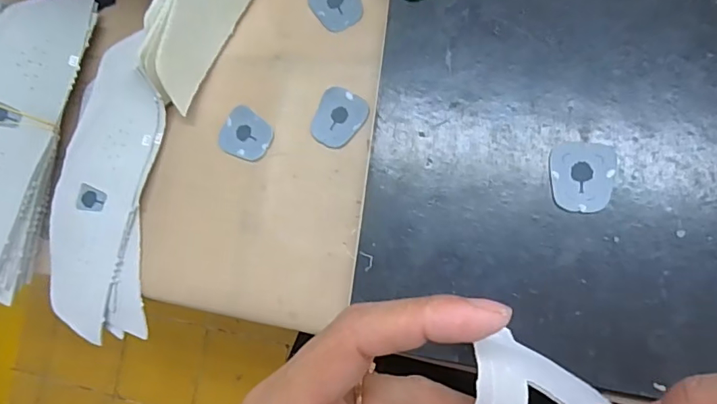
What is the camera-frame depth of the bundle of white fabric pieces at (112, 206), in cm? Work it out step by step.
Opposite edges: (118, 42), (92, 344)
Actual size across the line of sight ~ 21.5 cm
Apparent size = sqrt((118 - 92)**2 + (344 - 42)**2) = 303 px
Focal length ~ 490 px
Distance from the camera = focal length * actual size / apparent size = 490 * 21.5 / 303 = 34.8 cm
